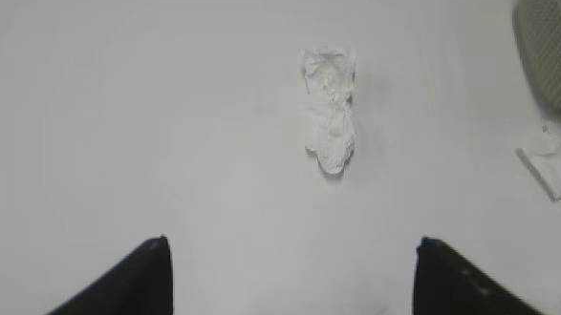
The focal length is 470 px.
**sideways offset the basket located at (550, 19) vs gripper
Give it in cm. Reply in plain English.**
Roughly 19.1 centimeters right.

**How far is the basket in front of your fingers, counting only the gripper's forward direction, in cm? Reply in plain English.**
25.7 centimeters.

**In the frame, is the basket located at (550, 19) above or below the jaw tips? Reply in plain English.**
The basket located at (550, 19) appears above the jaw tips in the frame.

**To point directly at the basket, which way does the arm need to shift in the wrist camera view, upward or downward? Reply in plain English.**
Go up.

